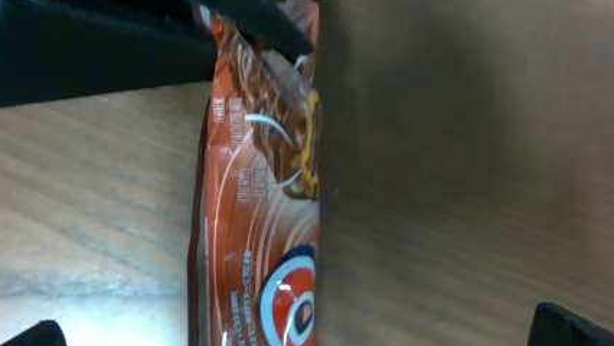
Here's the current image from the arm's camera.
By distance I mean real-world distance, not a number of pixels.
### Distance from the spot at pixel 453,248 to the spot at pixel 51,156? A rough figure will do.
about 162 mm

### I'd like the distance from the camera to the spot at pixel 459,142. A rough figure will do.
about 199 mm

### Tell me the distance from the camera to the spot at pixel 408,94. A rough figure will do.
about 200 mm

